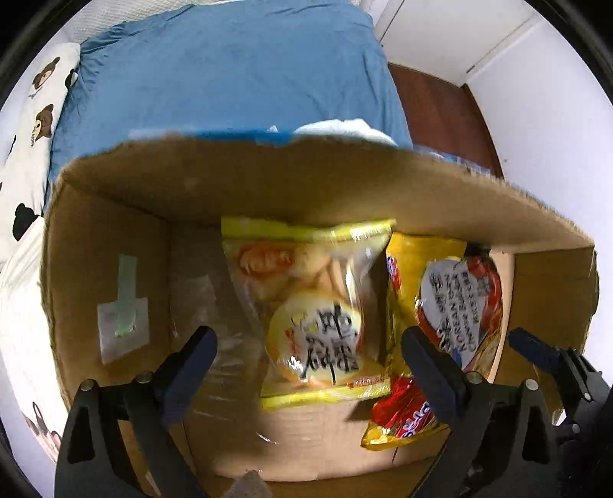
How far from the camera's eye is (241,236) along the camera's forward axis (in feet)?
0.599

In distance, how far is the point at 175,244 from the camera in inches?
8.56

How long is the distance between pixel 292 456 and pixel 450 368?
10.53 inches

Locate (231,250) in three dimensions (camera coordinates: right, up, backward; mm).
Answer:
(-60, 5, -182)

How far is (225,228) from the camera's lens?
0.182 metres

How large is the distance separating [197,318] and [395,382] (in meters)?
0.204

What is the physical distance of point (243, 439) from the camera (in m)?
0.211

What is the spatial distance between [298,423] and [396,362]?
137mm

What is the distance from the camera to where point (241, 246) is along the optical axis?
7.16 inches

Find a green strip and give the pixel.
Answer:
(125, 310)

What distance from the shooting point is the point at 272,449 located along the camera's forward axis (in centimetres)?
21.5

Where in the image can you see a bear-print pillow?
(38,100)

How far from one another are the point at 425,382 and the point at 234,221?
171mm

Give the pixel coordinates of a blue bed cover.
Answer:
(229, 69)

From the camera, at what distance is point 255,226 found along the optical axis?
0.606 ft

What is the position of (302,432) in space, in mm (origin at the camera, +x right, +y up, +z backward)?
(-6, -209, -221)

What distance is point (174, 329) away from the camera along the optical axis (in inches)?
8.31
